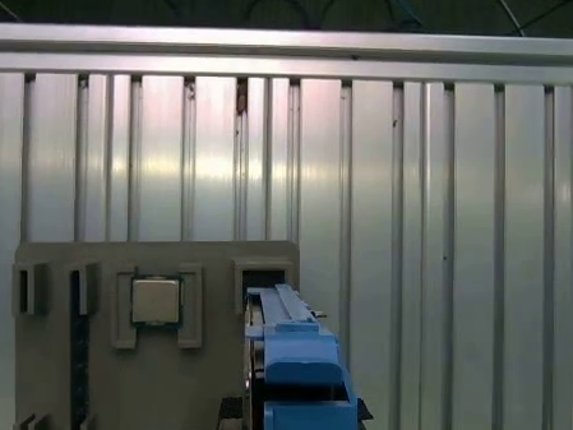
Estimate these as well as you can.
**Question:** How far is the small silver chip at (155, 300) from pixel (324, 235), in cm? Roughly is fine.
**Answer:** 13 centimeters

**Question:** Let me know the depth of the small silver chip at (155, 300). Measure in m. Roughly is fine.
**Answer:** 0.35 meters

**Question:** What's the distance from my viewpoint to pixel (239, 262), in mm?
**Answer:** 346 millimeters

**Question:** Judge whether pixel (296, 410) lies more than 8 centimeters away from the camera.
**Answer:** yes

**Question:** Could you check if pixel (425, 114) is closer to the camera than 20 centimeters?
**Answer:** no

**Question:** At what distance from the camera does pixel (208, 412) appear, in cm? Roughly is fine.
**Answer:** 37 centimeters

